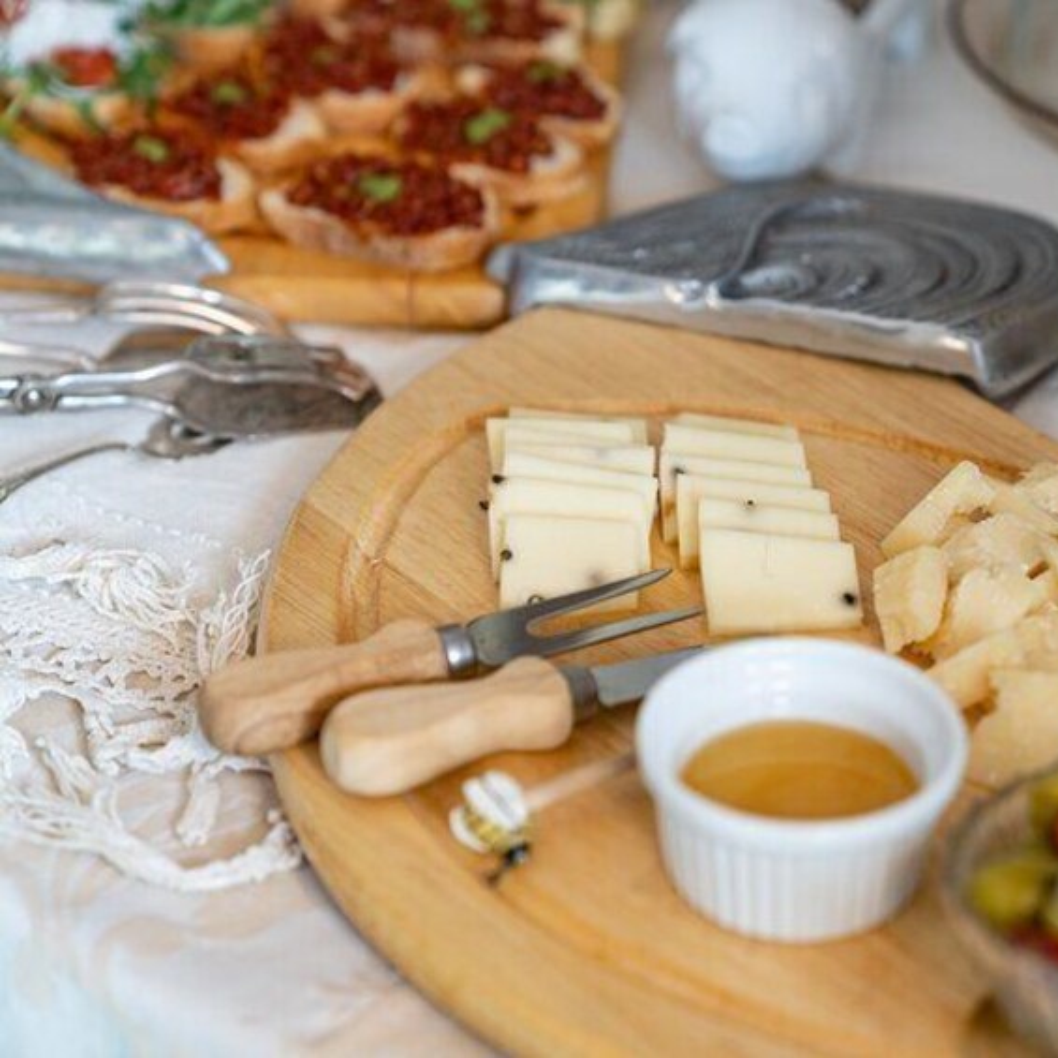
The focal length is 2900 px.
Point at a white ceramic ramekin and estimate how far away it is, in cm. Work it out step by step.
Pixel: (798, 852)
Edges: (734, 931), (858, 646)
Apparent span = sqrt((858 - 734)^2 + (931 - 646)^2) = 311 px
True span: about 7.4 cm
Depth = focal length * true span / apparent span = 2900 * 7.4 / 311 = 69.0 cm
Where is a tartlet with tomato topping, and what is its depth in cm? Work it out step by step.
Pixel: (384, 212)
Edges: (259, 199), (499, 225)
Apparent span = sqrt((499 - 259)^2 + (225 - 199)^2) = 241 px
True span: about 8.3 cm
Depth = focal length * true span / apparent span = 2900 * 8.3 / 241 = 99.9 cm
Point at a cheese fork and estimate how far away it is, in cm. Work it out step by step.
Pixel: (397, 660)
Edges: (199, 716), (697, 607)
Apparent span = sqrt((697 - 199)^2 + (716 - 607)^2) = 510 px
True span: about 12.9 cm
Depth = focal length * true span / apparent span = 2900 * 12.9 / 510 = 73.4 cm
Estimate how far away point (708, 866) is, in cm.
68.0
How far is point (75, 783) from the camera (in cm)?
74.8
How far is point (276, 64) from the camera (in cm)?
110.8
